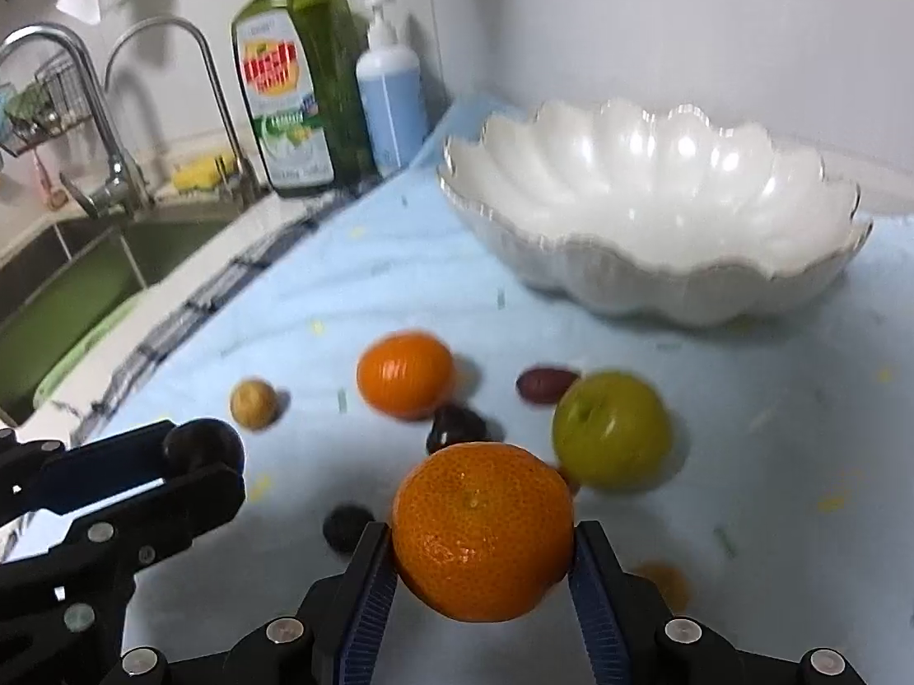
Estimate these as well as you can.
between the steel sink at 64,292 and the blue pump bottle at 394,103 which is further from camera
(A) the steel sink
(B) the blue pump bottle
(A) the steel sink
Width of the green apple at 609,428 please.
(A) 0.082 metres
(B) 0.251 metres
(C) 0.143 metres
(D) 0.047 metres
(D) 0.047 metres
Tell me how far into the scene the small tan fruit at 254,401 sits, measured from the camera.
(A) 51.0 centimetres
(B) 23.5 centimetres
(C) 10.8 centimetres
(B) 23.5 centimetres
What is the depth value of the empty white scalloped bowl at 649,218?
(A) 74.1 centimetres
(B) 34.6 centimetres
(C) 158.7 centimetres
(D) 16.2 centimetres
(B) 34.6 centimetres
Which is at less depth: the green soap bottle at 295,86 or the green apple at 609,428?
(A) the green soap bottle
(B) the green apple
(B) the green apple
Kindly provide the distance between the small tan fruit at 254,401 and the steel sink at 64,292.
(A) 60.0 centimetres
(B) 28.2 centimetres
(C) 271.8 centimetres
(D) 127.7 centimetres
(A) 60.0 centimetres
